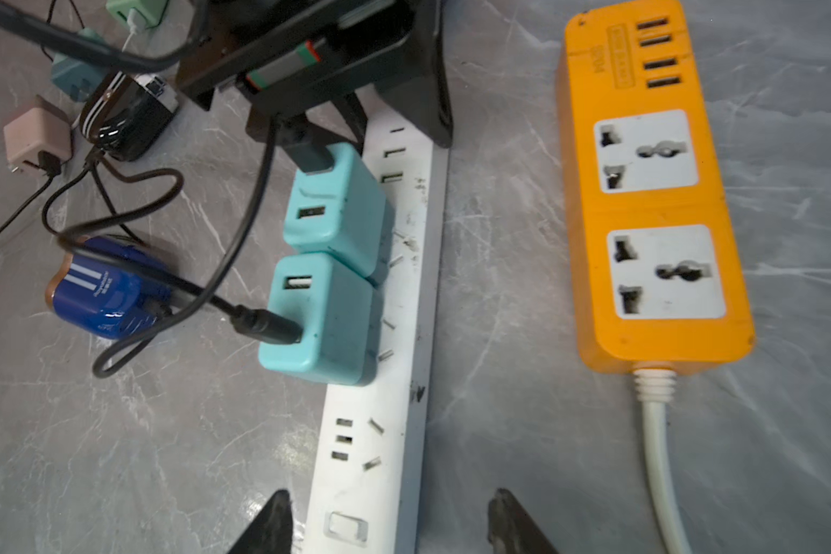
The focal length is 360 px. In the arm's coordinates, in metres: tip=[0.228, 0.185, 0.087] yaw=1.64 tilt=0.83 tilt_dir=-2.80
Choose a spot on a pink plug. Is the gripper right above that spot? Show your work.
Pink plug: pixel (38, 139)
Where the gripper would land: (441, 479)
Error right in the picture ~ -0.315 m
Error up in the picture ~ 0.227 m
Picture right, in the arm's axes = (cos(yaw), sin(yaw)) = (cos(1.64), sin(1.64)) = (-0.069, 0.998)
Picture up, in the arm's axes = (-sin(yaw), cos(yaw)) = (-0.998, -0.069)
Move = error right * picture right + error up * picture up = -0.315 * (-0.069, 0.998) + 0.227 * (-0.998, -0.069) = (-0.205, -0.330) m
New position = tip + move = (0.228, 0.185) + (-0.205, -0.330) = (0.023, -0.145) m
Length of the move = sqrt((-0.205)**2 + (-0.330)**2) = 0.388 m
Lined up (within 0.02 m)? 0.388 >= 0.02, so no
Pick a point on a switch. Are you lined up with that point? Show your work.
Switch: pixel (347, 527)
Where the gripper would land: (441, 479)
Error right in the picture ~ -0.031 m
Error up in the picture ~ -0.014 m
Picture right, in the arm's axes = (cos(yaw), sin(yaw)) = (cos(1.64), sin(1.64)) = (-0.069, 0.998)
Picture up, in the arm's axes = (-sin(yaw), cos(yaw)) = (-0.998, -0.069)
Move = error right * picture right + error up * picture up = -0.031 * (-0.069, 0.998) + (-0.014) * (-0.998, -0.069) = (0.016, -0.030) m
New position = tip + move = (0.228, 0.185) + (0.016, -0.030) = (0.244, 0.155) m
Length of the move = sqrt(0.016**2 + (-0.030)**2) = 0.034 m
Lined up (within 0.02 m)? 0.034 >= 0.02, so no
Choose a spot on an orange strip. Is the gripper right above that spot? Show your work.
Orange strip: pixel (652, 212)
Where the gripper would land: (441, 479)
Error right in the picture ~ 0.092 m
Error up in the picture ~ 0.095 m
Picture right, in the arm's axes = (cos(yaw), sin(yaw)) = (cos(1.64), sin(1.64)) = (-0.069, 0.998)
Picture up, in the arm's axes = (-sin(yaw), cos(yaw)) = (-0.998, -0.069)
Move = error right * picture right + error up * picture up = 0.092 * (-0.069, 0.998) + 0.095 * (-0.998, -0.069) = (-0.101, 0.085) m
New position = tip + move = (0.228, 0.185) + (-0.101, 0.085) = (0.127, 0.270) m
Length of the move = sqrt((-0.101)**2 + 0.085**2) = 0.132 m
Lined up (within 0.02 m)? 0.132 >= 0.02, so no
